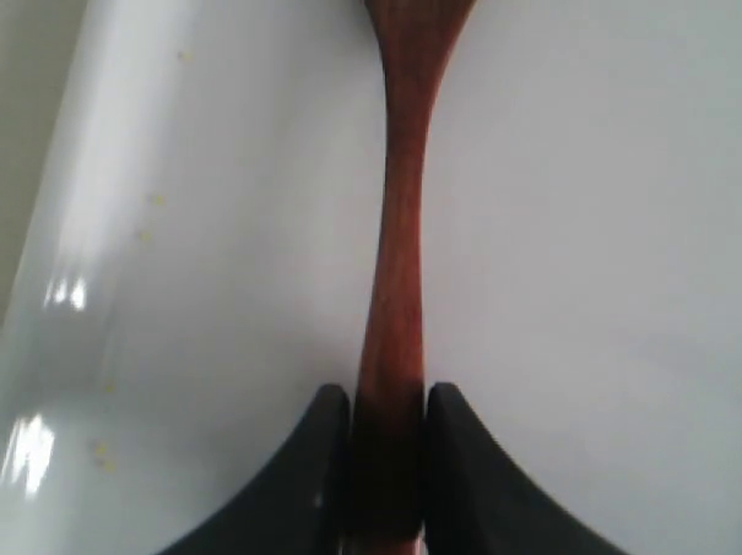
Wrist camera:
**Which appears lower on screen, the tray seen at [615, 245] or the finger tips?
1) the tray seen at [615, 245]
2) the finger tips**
2

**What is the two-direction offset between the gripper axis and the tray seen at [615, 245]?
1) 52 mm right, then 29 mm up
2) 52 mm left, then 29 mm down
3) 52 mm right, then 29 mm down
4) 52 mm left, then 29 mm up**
1

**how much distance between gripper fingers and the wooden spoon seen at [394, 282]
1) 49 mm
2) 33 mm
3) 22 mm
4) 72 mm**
2

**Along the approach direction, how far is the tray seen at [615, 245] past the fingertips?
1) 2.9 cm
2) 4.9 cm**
1

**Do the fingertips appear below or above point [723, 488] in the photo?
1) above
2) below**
1

